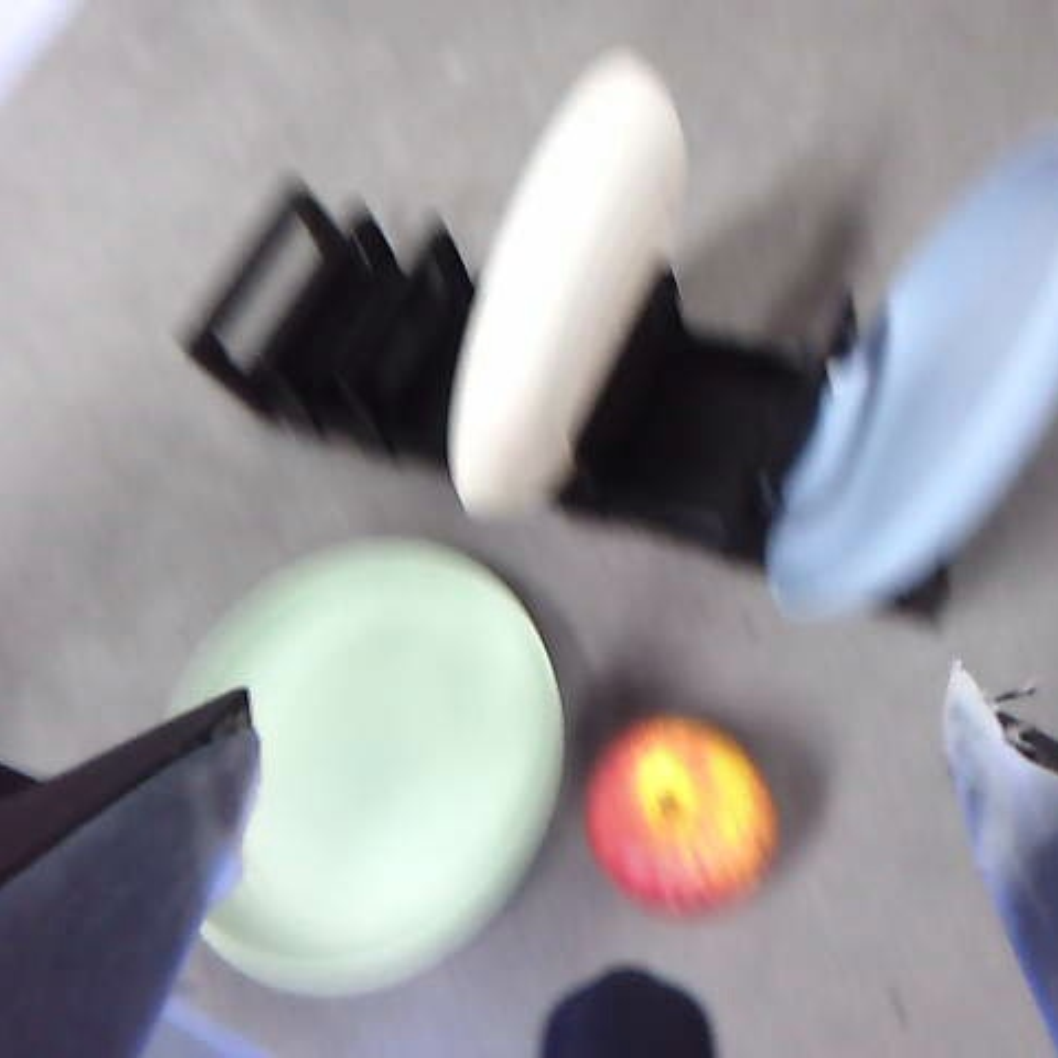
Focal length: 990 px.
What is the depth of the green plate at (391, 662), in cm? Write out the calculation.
Physical size ≈ 21.0 cm
Edge pixels: (345, 548), (403, 978)
Size in the image = sqrt((403 - 345)^2 + (978 - 548)^2) = 434 px
Distance from the camera = focal length * physical size / size in the image = 990 * 21.0 / 434 = 47.9 cm
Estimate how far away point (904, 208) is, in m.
0.529
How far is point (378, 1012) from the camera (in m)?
0.428
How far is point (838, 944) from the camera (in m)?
0.392
